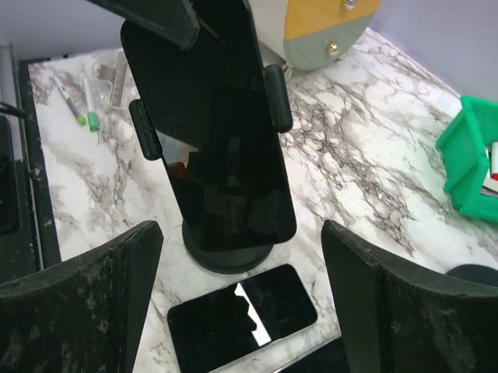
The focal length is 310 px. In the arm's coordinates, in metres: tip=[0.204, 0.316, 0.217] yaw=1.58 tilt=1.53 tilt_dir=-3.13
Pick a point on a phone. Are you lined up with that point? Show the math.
Phone: pixel (220, 326)
Spot straight below the gripper: (224, 326)
Error right in the picture ~ -0.004 m
Error up in the picture ~ -0.001 m
Picture right, in the arm's axes = (cos(yaw), sin(yaw)) = (cos(1.58), sin(1.58)) = (-0.009, 1.000)
Picture up, in the arm's axes = (-sin(yaw), cos(yaw)) = (-1.000, -0.009)
Move = error right * picture right + error up * picture up = -0.004 * (-0.009, 1.000) + (-0.001) * (-1.000, -0.009) = (0.001, -0.004) m
Goal = tip + move = (0.204, 0.316) + (0.001, -0.004) = (0.205, 0.312) m
Distance to move = sqrt(0.001**2 + (-0.004)**2) = 0.004 m
Lined up (within 0.02 m)? 0.004 < 0.02, so yes
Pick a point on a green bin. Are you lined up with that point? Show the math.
Green bin: pixel (472, 131)
Spot straight below the gripper: (224, 326)
Error right in the picture ~ 0.315 m
Error up in the picture ~ 0.229 m
Picture right, in the arm's axes = (cos(yaw), sin(yaw)) = (cos(1.58), sin(1.58)) = (-0.009, 1.000)
Picture up, in the arm's axes = (-sin(yaw), cos(yaw)) = (-1.000, -0.009)
Move = error right * picture right + error up * picture up = 0.315 * (-0.009, 1.000) + 0.229 * (-1.000, -0.009) = (-0.232, 0.313) m
Goal = tip + move = (0.204, 0.316) + (-0.232, 0.313) = (-0.028, 0.629) m
Distance to move = sqrt((-0.232)**2 + 0.313**2) = 0.390 m
Lined up (within 0.02 m)? 0.390 >= 0.02, so no
